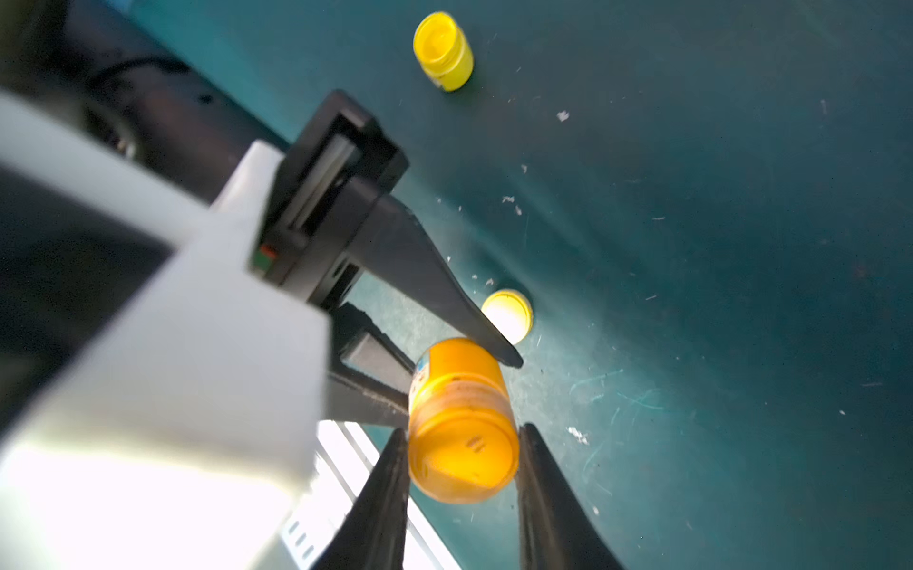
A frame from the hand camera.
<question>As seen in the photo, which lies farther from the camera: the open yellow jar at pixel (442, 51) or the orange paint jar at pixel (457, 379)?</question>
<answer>The open yellow jar</answer>
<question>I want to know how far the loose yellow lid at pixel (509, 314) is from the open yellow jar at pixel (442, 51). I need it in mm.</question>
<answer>164 millimeters</answer>
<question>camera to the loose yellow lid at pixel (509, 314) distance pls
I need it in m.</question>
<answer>0.21 meters</answer>
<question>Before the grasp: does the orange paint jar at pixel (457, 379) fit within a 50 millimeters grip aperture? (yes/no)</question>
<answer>Yes</answer>
